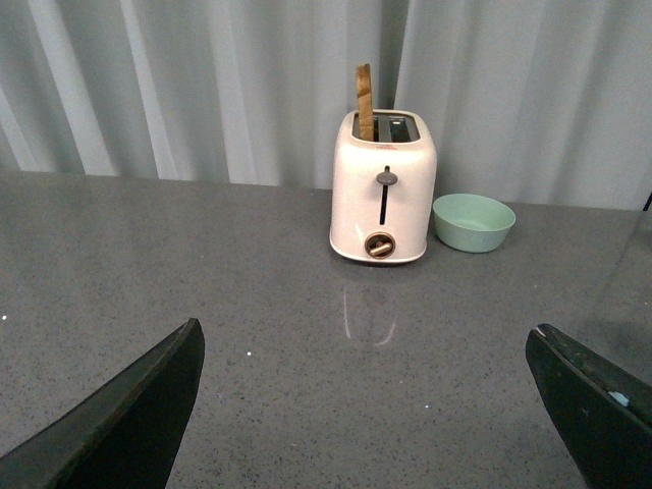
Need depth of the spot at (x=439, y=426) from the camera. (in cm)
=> About 35.1 centimetres.
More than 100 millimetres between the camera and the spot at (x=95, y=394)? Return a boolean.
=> False
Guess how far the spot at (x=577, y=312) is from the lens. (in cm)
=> About 48.6 centimetres.
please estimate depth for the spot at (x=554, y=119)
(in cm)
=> About 66.6 centimetres.
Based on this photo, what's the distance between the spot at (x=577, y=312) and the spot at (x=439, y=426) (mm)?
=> About 257 millimetres.
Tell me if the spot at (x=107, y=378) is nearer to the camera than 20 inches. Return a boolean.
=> True
